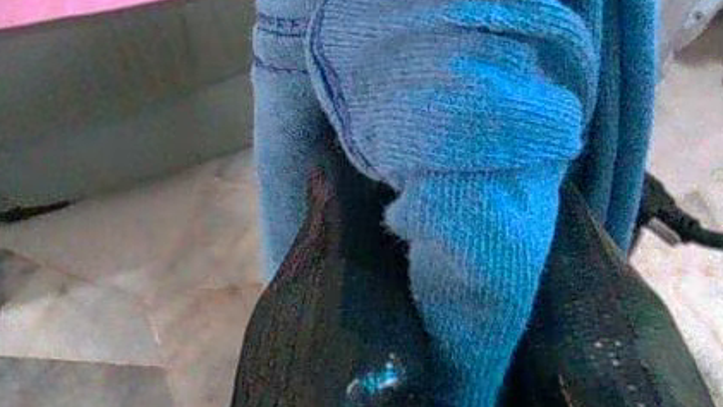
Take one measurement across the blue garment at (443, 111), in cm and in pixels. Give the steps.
Actual span: about 6.0 cm
Endpoints: (256, 111), (650, 111)
Apparent span = 650 - 256 = 394 px
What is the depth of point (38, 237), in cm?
108.5
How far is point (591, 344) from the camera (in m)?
0.06
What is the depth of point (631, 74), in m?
0.09
